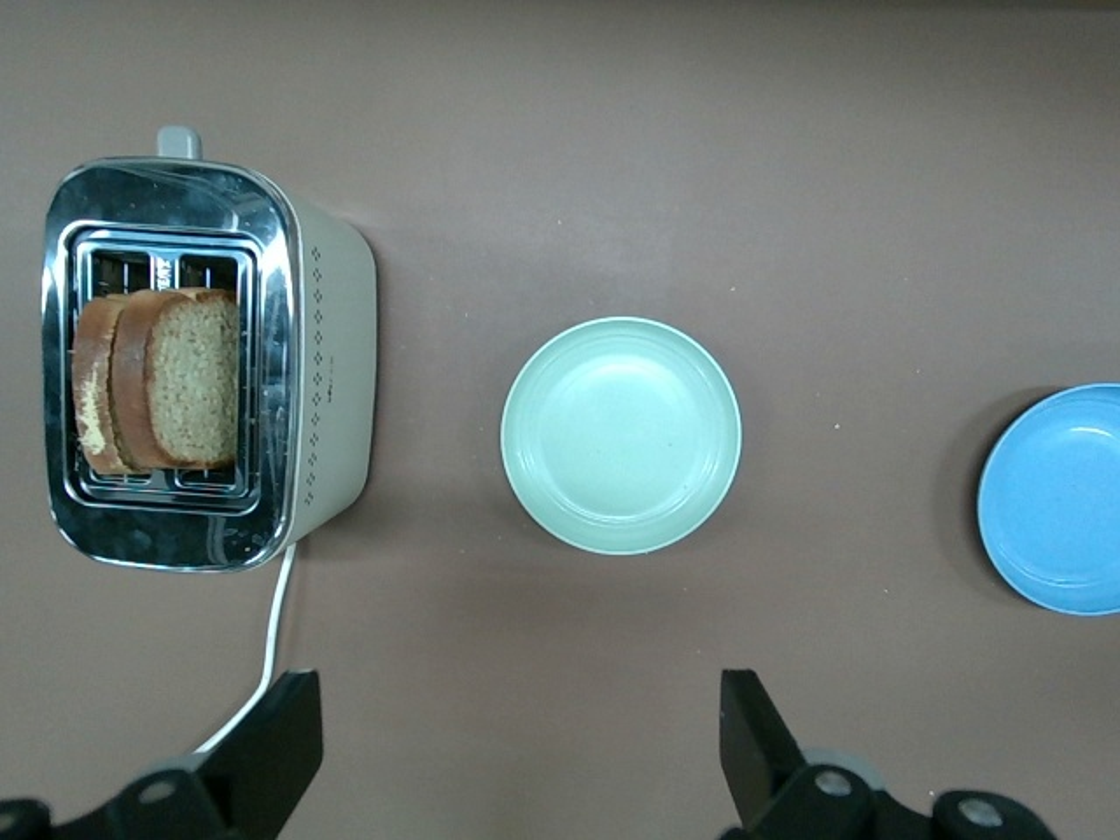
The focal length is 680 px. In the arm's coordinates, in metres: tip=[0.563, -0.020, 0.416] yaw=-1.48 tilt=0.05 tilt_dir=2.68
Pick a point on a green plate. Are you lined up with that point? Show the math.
Green plate: at (620, 420)
Spot straight below the gripper: (566, 436)
Offset right in the image ≈ 0.045 m
Offset up in the image ≈ 0.012 m
Image right, in the arm's axes = (cos(yaw), sin(yaw)) = (cos(-1.48), sin(-1.48)) = (0.091, -0.996)
Image up, in the arm's axes = (-sin(yaw), cos(yaw)) = (0.996, 0.091)
Move = offset right * image right + offset up * image up = 0.045 * (0.091, -0.996) + 0.012 * (0.996, 0.091) = (0.016, -0.044) m
New position = tip + move = (0.563, -0.020) + (0.016, -0.044) = (0.579, -0.064) m
Length of the move = sqrt(0.016^2 + (-0.044)^2) = 0.047 m
Lined up (within 0.02 m)? 0.047 >= 0.02, so no
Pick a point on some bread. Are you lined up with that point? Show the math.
Bread: at (172, 371)
Spot straight below the gripper: (566, 436)
Offset right in the image ≈ -0.214 m
Offset up in the image ≈ 0.070 m
Image right, in the arm's axes = (cos(yaw), sin(yaw)) = (cos(-1.48), sin(-1.48)) = (0.091, -0.996)
Image up, in the arm's axes = (-sin(yaw), cos(yaw)) = (0.996, 0.091)
Move = offset right * image right + offset up * image up = -0.214 * (0.091, -0.996) + 0.070 * (0.996, 0.091) = (0.050, 0.220) m
New position = tip + move = (0.563, -0.020) + (0.050, 0.220) = (0.613, 0.200) m
Length of the move = sqrt(0.050^2 + 0.220^2) = 0.226 m
Lined up (within 0.02 m)? 0.226 >= 0.02, so no
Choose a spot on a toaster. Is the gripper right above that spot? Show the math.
Toaster: at (172, 219)
Spot straight below the gripper: (566, 436)
Offset right in the image ≈ -0.221 m
Offset up in the image ≈ 0.157 m
Image right, in the arm's axes = (cos(yaw), sin(yaw)) = (cos(-1.48), sin(-1.48)) = (0.091, -0.996)
Image up, in the arm's axes = (-sin(yaw), cos(yaw)) = (0.996, 0.091)
Move = offset right * image right + offset up * image up = -0.221 * (0.091, -0.996) + 0.157 * (0.996, 0.091) = (0.136, 0.234) m
New position = tip + move = (0.563, -0.020) + (0.136, 0.234) = (0.699, 0.214) m
Length of the move = sqrt(0.136^2 + 0.234^2) = 0.271 m
Lined up (within 0.02 m)? 0.271 >= 0.02, so no
